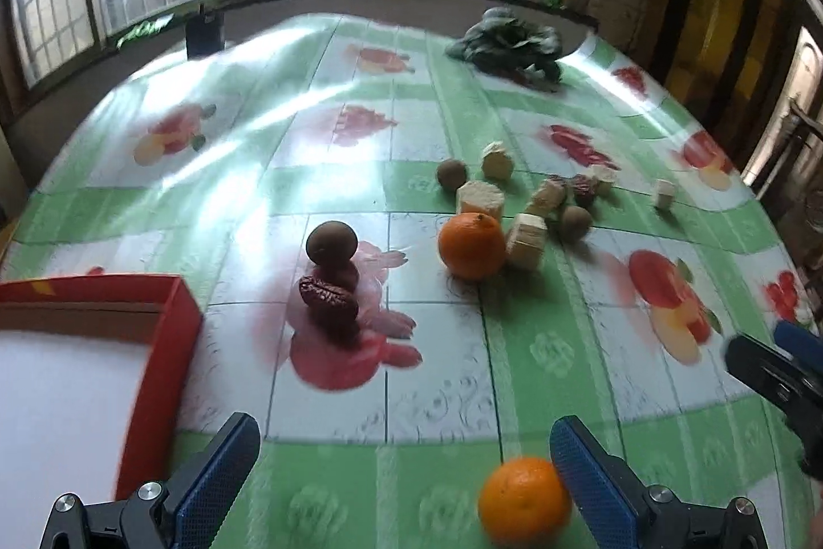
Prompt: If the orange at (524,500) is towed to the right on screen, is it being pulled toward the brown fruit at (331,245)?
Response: no

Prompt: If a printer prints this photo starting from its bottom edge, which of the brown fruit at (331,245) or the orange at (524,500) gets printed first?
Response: the orange

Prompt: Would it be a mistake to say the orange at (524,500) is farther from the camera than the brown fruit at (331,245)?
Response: yes

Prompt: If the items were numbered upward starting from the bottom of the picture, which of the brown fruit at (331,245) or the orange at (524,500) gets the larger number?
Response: the brown fruit

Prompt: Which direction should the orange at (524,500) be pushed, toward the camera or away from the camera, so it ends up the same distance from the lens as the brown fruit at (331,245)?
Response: away from the camera

